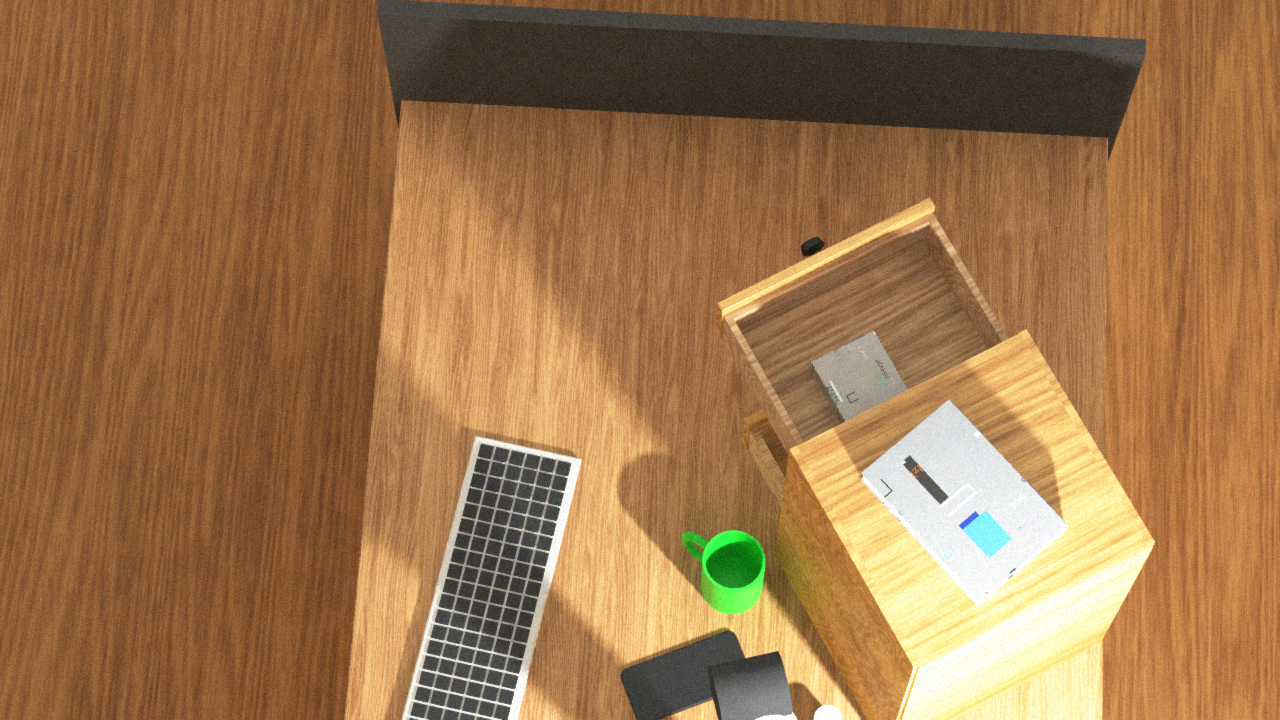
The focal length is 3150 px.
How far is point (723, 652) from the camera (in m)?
3.675
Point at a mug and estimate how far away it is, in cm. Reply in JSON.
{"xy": [729, 569], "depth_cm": 371.3}
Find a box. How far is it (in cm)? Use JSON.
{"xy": [857, 377], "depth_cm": 344.0}
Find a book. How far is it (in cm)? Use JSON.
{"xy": [963, 502], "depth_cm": 329.6}
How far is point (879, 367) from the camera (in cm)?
344.4
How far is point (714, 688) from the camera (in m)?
3.339
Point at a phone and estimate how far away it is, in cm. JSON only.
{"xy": [677, 677], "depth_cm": 366.5}
